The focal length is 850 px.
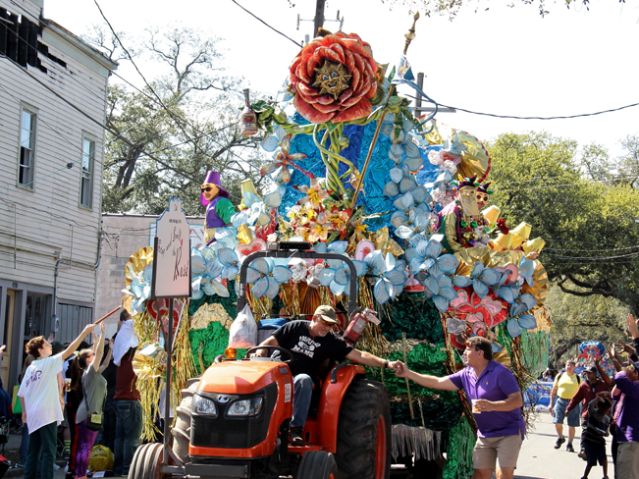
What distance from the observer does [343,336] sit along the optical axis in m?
7.39

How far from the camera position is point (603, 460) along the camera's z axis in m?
11.0

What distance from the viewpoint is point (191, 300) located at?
870cm

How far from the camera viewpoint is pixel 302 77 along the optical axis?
8.97 metres

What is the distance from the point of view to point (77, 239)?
21.1 meters

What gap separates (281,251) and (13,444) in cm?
871

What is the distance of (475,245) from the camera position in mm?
9188

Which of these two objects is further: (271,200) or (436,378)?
(271,200)

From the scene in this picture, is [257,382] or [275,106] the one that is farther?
[275,106]

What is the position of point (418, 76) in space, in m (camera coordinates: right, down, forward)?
(2.49, -4.11, 21.38)

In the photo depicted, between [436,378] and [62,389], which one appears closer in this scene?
[436,378]

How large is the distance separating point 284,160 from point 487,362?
337 centimetres

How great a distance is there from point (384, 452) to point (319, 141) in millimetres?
3477

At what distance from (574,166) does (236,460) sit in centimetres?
4048

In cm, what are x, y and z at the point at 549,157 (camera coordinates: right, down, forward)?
(1144, -408, 4218)

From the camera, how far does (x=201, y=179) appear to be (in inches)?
1392

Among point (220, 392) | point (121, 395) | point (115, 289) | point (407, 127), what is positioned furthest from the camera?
point (115, 289)

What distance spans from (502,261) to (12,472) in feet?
24.3

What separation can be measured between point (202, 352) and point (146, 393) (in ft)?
2.19

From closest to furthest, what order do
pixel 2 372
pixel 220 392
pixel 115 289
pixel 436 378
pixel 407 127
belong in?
pixel 220 392
pixel 436 378
pixel 407 127
pixel 2 372
pixel 115 289

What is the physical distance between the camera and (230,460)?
599 centimetres

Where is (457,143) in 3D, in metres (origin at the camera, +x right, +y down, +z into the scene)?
(1.61, -1.11, 9.87)

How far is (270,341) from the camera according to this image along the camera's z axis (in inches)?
274
